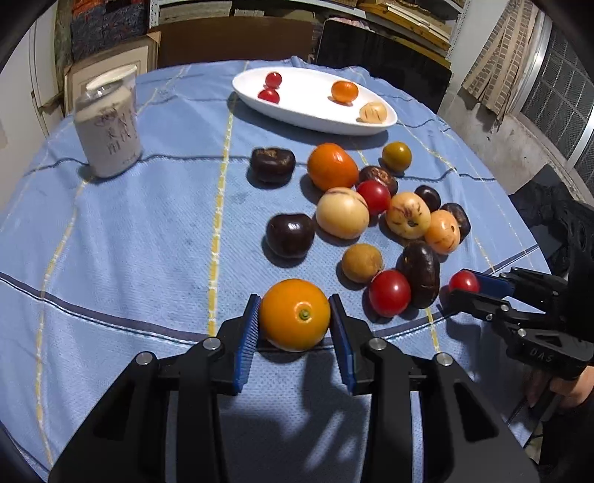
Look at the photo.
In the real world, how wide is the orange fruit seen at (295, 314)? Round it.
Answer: ~3 cm
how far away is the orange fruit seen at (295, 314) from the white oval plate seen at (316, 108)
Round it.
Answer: ~31 cm
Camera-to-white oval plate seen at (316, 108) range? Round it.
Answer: ~30 cm
